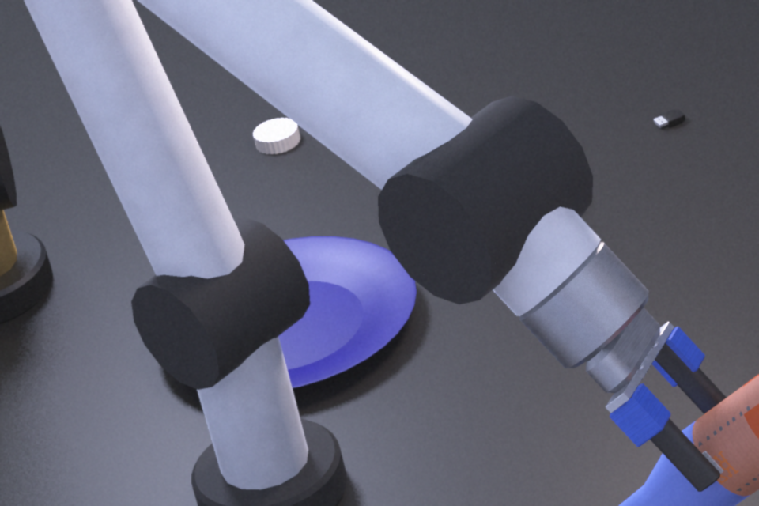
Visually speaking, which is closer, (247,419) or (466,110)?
(247,419)

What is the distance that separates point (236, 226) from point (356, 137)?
357 millimetres

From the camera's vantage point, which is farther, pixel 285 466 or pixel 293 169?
pixel 293 169

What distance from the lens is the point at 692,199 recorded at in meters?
2.289

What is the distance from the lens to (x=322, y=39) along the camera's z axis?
1.618 m

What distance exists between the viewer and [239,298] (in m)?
1.883

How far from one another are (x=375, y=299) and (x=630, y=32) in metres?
0.522

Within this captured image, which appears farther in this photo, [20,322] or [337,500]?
[20,322]

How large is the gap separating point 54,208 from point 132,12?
700 millimetres

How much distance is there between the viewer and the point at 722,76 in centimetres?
247.0

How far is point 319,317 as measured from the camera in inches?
87.99

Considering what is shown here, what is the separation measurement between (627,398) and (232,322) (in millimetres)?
434

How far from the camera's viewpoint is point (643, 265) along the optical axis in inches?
87.10

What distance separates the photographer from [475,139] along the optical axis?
1.555 m

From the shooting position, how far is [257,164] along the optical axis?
2.500 meters

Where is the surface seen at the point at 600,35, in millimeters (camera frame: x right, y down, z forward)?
(236, -232, 2591)

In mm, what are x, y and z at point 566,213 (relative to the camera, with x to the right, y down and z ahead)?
(120, -25, 1563)
